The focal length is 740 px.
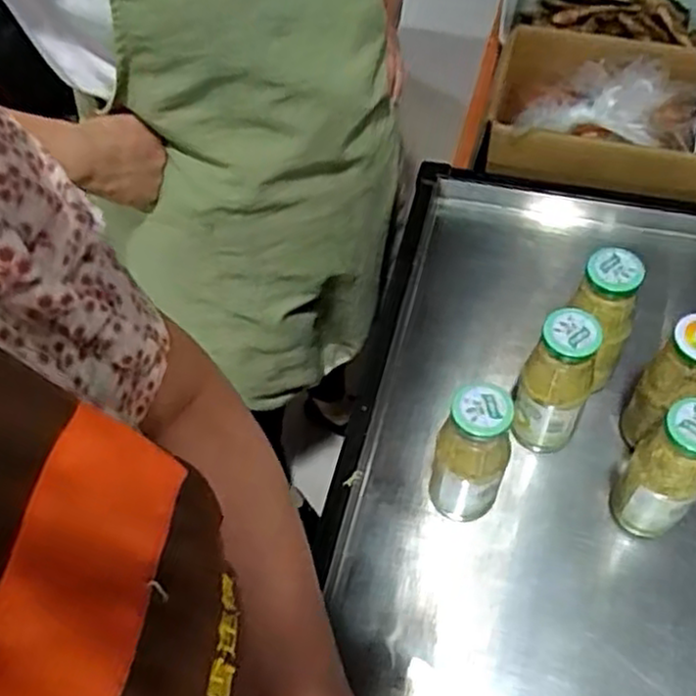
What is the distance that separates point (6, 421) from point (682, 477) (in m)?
0.526

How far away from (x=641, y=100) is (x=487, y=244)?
0.872ft

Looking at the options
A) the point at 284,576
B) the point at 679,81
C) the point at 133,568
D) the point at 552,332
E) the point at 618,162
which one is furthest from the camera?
the point at 679,81

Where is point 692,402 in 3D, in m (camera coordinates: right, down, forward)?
(0.271, 0.043, 0.561)

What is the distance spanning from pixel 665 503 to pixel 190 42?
21.46 inches

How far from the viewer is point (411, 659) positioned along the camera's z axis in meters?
0.629

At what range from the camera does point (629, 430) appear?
0.728 metres

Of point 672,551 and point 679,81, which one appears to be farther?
point 679,81

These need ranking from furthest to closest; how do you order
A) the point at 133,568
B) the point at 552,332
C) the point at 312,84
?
1. the point at 312,84
2. the point at 552,332
3. the point at 133,568

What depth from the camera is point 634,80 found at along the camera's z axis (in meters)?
0.932

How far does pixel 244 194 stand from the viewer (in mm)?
727

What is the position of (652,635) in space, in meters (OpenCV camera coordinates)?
(0.273, 0.258, 0.625)

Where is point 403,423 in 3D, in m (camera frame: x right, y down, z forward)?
(0.061, 0.082, 0.790)

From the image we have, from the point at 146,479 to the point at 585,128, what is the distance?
86.0 centimetres

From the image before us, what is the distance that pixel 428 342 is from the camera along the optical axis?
0.834 meters

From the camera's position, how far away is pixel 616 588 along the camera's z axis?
656mm

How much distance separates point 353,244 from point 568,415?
0.320 meters

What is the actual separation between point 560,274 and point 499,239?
0.329 ft

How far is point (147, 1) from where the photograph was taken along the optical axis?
1.936 ft

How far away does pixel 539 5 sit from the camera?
1.189 m

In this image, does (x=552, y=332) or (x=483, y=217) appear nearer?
(x=552, y=332)

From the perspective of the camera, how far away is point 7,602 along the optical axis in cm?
17.0

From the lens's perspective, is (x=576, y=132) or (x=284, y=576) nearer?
(x=284, y=576)
